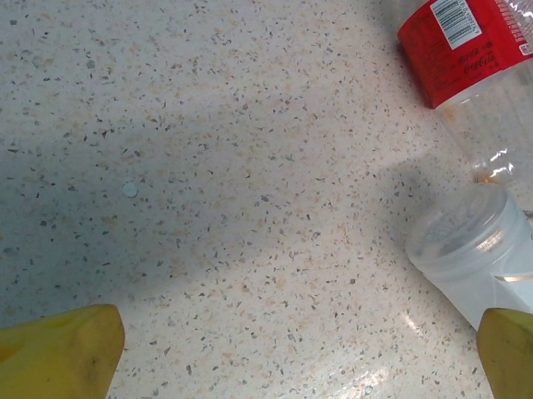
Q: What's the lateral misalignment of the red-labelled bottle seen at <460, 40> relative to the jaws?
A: Right 0.103 metres.
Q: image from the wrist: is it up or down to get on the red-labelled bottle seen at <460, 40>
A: Up.
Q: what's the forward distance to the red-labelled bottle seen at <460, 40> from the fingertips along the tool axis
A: Around 0.186 metres.
